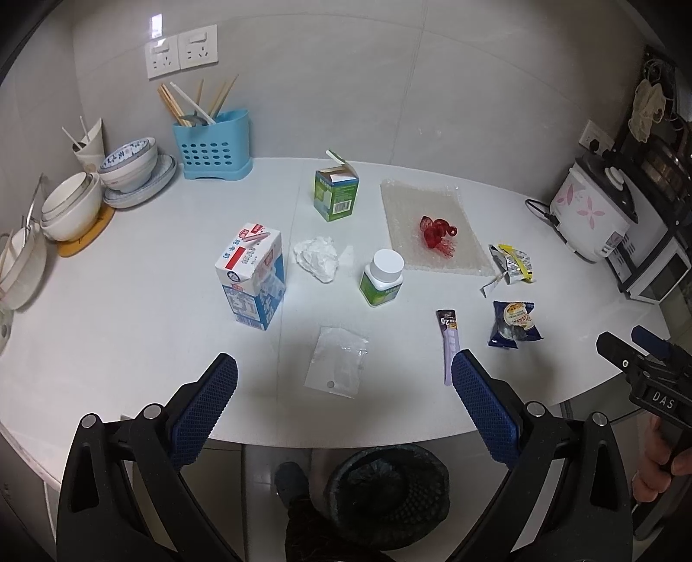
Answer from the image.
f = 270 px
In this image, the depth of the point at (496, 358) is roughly 32cm.
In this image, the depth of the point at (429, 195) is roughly 51cm.
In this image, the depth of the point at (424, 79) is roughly 39cm.
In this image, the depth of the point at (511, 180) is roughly 58cm.
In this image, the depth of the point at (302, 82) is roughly 40cm.
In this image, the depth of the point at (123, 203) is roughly 39cm.
